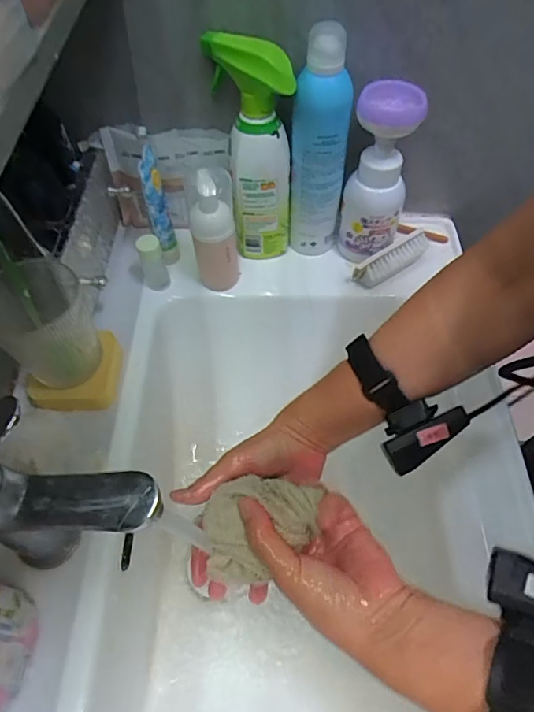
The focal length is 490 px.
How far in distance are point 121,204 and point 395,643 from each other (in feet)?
1.88

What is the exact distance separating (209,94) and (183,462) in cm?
42.2

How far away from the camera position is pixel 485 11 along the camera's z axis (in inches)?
17.18

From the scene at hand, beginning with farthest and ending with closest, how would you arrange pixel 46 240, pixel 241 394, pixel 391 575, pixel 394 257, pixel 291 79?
pixel 241 394 → pixel 394 257 → pixel 46 240 → pixel 291 79 → pixel 391 575

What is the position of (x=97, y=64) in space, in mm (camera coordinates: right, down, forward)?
(-165, -282, 470)

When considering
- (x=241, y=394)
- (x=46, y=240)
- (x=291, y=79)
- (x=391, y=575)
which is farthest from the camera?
(x=241, y=394)

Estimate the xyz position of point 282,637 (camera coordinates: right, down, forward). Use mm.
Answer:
(16, 300, 516)

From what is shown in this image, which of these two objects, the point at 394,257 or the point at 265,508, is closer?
the point at 265,508

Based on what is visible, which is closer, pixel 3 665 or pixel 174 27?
pixel 3 665

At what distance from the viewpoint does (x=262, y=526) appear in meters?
0.34

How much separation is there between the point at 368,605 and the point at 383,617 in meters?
0.01

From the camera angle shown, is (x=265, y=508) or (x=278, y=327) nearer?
(x=265, y=508)

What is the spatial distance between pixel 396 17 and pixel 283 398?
0.42 meters

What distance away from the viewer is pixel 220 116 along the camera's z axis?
51.4cm

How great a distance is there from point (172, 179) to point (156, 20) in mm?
180

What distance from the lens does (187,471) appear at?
0.61 metres

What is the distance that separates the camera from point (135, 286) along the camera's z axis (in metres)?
0.57

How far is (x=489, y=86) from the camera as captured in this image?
1.617 ft

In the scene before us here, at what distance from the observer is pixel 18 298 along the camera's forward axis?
1.402 feet

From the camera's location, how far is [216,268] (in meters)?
0.59

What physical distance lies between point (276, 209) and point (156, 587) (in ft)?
1.43

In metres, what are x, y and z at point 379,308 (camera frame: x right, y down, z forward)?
(0.136, -0.058, 0.586)

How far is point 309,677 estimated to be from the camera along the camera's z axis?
1.603 feet
